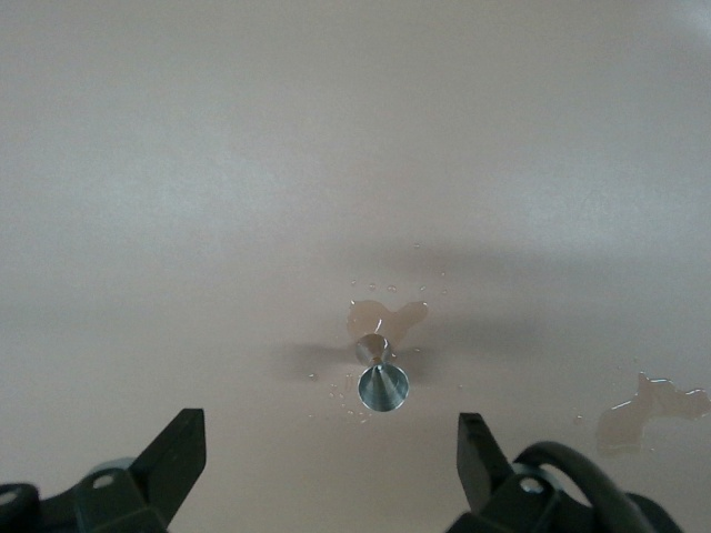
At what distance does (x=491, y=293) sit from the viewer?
51.8 centimetres

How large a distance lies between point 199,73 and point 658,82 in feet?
1.738

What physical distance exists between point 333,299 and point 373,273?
5.6 centimetres

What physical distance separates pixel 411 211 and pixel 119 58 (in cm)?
36.6

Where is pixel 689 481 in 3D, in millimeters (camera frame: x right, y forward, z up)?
(432, 560, -275)

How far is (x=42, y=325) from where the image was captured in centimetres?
49.6

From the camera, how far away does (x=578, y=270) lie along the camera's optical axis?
521mm

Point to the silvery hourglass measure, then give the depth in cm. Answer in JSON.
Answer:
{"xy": [379, 373], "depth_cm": 40.9}

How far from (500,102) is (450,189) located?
0.376ft

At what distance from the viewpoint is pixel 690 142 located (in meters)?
0.511

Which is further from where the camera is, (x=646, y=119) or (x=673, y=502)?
(x=673, y=502)

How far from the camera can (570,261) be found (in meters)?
0.519

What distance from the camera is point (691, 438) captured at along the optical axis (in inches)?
21.78

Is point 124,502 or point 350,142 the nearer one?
point 124,502

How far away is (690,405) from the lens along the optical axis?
54.8 centimetres

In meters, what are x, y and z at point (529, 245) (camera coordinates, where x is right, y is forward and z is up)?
(0.204, 0.514, 0.030)

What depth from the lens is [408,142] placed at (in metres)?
0.495

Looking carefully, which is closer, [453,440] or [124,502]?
[124,502]
